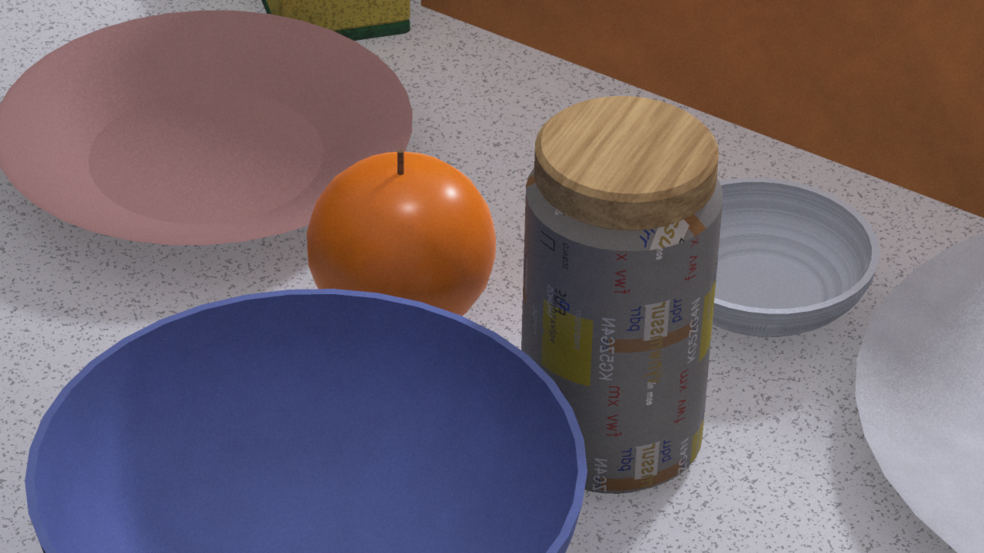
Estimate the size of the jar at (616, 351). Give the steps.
Physical size ≈ 14.2 cm
Opposite edges: (610, 493), (629, 96)
Apparent size = √((629 - 610)² + (493 - 96)²) = 397 px
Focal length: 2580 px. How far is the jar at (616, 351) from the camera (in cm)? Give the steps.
Depth = focal length · physical size / apparent size = 2580 · 14.2 / 397 = 92.3 cm
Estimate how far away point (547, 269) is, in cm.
87.3
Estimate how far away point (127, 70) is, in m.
1.121
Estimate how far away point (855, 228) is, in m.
1.018
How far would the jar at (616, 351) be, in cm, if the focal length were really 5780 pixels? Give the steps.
Depth = focal length · physical size / apparent size = 5780 · 14.2 / 397 = 206.7 cm
